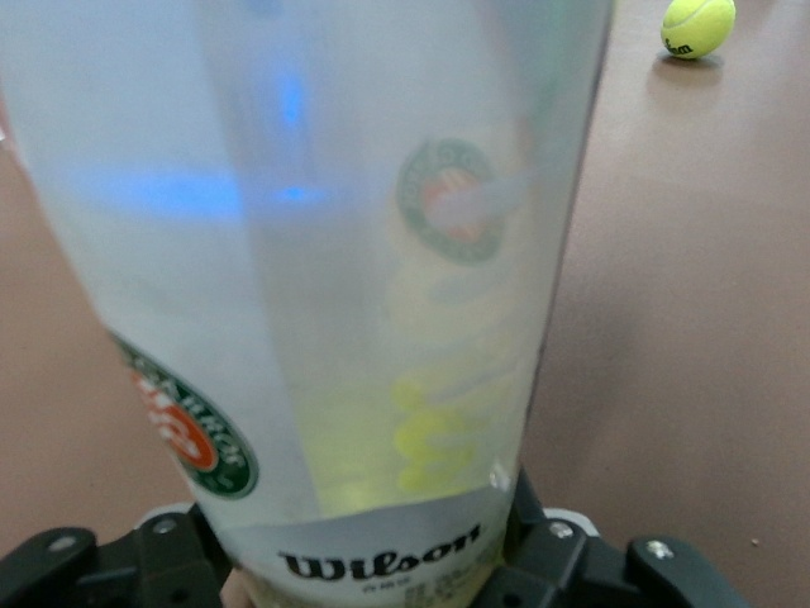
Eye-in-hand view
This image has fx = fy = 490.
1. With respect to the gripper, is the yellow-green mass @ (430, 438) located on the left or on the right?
right
